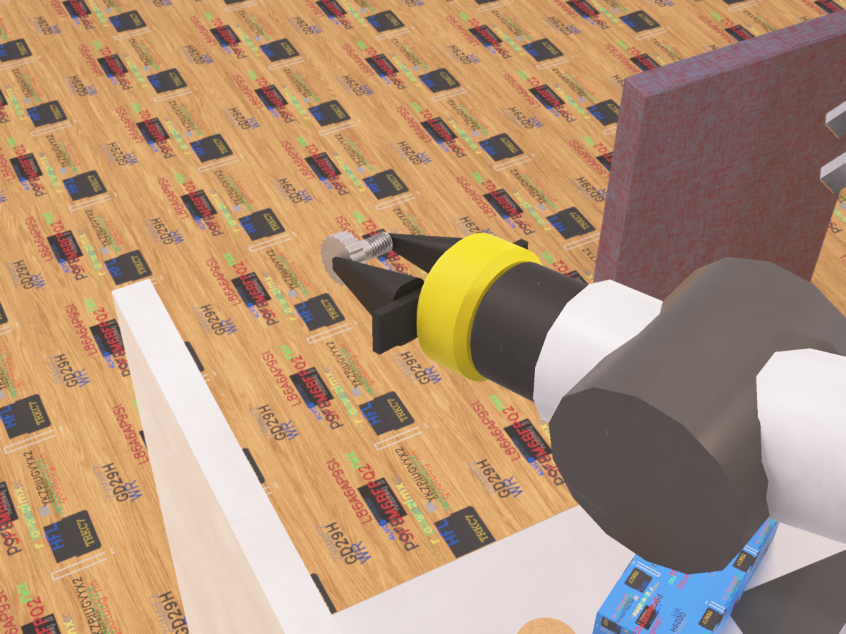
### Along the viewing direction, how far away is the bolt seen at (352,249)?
~0.672 meters

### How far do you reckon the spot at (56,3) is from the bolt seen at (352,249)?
~2.787 meters

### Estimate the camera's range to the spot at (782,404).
~0.503 meters

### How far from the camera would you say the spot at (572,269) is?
~2.527 meters

